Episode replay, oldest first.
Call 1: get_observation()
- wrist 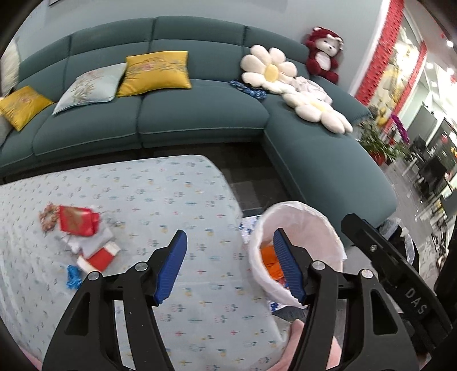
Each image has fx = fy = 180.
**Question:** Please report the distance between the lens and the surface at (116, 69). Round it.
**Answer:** 30 inches

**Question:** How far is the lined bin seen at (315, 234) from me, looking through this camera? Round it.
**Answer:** 18 inches

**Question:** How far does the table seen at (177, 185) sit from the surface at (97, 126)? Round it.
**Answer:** 24 inches

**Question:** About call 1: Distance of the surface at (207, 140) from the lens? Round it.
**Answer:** 36 inches

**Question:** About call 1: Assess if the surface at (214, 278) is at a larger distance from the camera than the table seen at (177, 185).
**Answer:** No

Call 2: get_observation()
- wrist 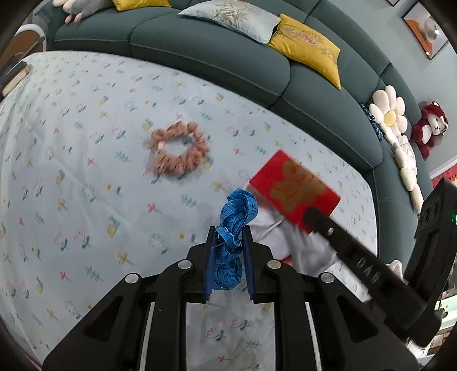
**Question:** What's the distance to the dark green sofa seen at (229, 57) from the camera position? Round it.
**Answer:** 21 inches

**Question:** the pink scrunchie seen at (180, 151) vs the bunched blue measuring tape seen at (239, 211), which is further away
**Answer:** The pink scrunchie

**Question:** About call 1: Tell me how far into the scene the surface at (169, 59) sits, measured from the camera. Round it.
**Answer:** 33 inches

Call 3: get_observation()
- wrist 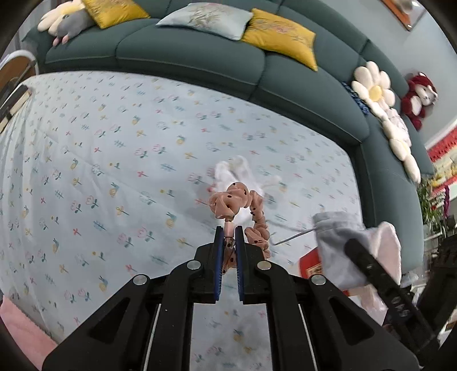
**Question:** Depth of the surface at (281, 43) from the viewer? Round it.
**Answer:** 25 inches

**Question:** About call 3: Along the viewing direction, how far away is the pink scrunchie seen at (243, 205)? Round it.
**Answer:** 5 inches

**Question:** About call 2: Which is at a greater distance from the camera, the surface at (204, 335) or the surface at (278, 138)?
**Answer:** The surface at (278, 138)

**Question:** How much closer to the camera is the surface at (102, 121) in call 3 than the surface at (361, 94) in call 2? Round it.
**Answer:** 24 inches

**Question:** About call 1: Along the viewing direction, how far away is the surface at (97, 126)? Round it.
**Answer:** 25 inches

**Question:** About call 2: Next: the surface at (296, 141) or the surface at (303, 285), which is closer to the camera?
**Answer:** The surface at (303, 285)

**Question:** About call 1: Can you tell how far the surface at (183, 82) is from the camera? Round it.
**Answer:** 33 inches

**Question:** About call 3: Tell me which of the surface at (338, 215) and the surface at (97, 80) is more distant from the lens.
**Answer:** The surface at (97, 80)

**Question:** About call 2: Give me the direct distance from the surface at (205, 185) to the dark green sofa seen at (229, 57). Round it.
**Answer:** 23 inches

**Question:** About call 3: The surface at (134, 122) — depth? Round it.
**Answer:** 11 inches

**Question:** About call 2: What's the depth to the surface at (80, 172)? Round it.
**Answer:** 6 inches

